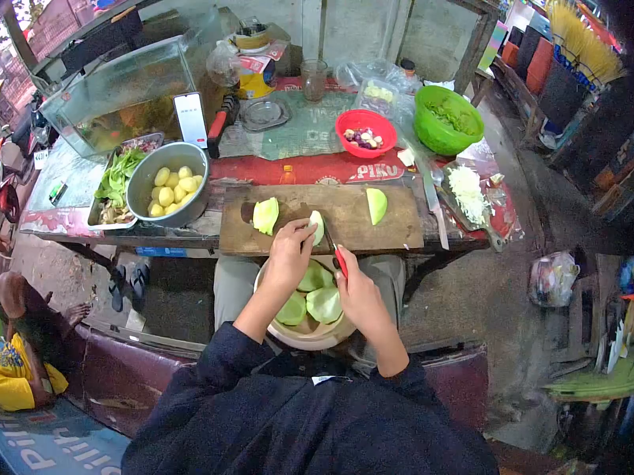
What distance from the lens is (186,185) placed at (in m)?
0.467

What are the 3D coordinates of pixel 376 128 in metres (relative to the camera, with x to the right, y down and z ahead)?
(0.162, -0.290, 0.592)

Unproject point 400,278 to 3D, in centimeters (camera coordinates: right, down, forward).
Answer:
(18.5, 9.1, 51.5)

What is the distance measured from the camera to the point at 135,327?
964 millimetres

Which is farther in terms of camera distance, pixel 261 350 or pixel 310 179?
pixel 310 179

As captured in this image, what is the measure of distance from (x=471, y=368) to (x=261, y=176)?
0.839 meters

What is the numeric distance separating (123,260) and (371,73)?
153.0cm

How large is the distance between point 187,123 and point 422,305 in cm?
121.9

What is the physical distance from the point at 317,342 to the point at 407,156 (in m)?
0.488

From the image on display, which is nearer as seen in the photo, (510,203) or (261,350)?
(261,350)

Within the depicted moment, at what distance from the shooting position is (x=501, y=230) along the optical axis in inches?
21.03

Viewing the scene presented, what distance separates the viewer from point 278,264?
15.26 inches

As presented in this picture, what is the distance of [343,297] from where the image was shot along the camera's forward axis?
392mm

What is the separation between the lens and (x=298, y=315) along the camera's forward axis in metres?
0.521

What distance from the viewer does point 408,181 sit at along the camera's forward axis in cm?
57.3

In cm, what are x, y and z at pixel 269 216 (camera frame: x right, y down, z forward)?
(-9.0, -3.9, 45.5)

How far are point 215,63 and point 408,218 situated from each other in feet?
2.049

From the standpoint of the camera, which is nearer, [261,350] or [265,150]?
[261,350]

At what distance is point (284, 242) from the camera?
39.4 centimetres

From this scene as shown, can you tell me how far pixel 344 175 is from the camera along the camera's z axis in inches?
22.45

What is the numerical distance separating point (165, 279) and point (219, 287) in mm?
802
